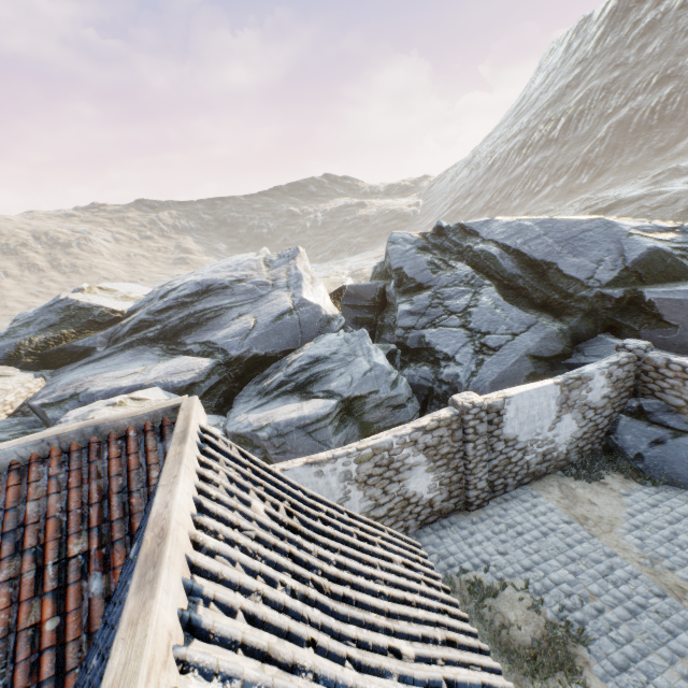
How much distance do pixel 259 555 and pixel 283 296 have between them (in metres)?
15.8

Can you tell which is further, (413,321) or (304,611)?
(413,321)

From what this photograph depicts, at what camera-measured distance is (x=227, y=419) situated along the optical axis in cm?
1349

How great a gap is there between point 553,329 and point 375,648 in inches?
475

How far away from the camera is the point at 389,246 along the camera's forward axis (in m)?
19.3

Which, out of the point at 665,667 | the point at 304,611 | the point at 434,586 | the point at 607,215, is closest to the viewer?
the point at 304,611

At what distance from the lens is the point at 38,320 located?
19.9 m

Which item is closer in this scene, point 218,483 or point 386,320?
point 218,483

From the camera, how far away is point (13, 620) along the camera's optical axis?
3045 millimetres

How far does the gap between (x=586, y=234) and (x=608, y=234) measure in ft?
2.45

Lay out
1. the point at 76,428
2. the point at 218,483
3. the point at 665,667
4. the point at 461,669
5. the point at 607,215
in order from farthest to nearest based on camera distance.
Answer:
the point at 607,215 → the point at 665,667 → the point at 76,428 → the point at 461,669 → the point at 218,483

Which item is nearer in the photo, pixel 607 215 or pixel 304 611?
pixel 304 611

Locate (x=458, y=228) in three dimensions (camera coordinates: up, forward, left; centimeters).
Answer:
(603, 1794, -597)

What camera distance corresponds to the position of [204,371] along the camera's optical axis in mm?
14188

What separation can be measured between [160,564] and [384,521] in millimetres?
7714

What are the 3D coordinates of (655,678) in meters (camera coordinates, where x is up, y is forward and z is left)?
(-5.51, 5.66, -5.12)

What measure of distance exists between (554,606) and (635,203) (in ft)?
128

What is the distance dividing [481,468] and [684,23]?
98819 mm

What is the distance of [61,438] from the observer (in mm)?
3730

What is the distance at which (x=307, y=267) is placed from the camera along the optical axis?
20.8 meters

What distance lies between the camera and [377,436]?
822 cm

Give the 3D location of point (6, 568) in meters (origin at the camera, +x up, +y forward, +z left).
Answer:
(-2.08, 3.19, 3.12)

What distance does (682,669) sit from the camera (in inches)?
226
